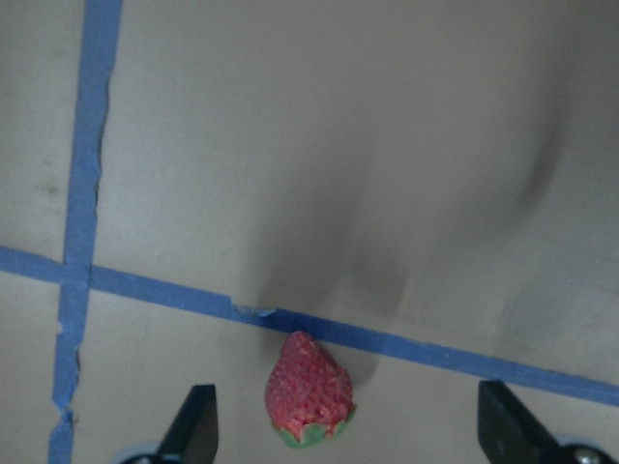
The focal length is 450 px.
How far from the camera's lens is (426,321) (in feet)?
0.54

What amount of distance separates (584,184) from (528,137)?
0.084 feet

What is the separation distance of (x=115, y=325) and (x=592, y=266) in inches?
6.71

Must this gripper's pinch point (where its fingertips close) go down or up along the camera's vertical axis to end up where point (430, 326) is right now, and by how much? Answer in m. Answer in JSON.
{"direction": "up", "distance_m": 0.024}

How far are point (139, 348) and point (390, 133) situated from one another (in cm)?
11.9

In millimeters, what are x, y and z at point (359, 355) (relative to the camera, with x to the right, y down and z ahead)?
(18, 46, 170)

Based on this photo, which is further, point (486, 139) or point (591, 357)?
point (591, 357)

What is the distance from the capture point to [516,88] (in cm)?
13.2

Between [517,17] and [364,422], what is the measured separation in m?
0.15

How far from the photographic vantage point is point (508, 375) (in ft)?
0.57

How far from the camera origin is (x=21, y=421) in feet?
0.59

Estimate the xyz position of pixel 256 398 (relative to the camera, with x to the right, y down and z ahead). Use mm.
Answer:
(-21, 66, 178)

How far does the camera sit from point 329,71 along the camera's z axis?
0.13 meters

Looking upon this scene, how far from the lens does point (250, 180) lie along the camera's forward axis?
0.469 ft

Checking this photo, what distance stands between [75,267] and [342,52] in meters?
0.11

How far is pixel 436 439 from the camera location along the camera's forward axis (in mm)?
186

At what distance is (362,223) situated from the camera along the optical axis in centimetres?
14.9

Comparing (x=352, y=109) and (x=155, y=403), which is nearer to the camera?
(x=352, y=109)

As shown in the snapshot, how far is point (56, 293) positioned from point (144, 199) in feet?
0.16

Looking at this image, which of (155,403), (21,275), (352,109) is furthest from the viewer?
(155,403)

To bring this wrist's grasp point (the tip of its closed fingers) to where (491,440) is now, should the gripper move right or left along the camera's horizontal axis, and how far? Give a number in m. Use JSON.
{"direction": "right", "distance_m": 0.043}

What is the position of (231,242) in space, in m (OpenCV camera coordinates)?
(-0.027, 0.003, 0.151)

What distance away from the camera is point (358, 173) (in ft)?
0.47

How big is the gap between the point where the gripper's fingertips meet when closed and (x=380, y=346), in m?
0.02

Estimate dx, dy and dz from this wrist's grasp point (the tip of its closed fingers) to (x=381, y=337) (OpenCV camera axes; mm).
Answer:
(14, -19, 6)

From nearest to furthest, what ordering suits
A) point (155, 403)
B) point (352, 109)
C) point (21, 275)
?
point (352, 109)
point (21, 275)
point (155, 403)
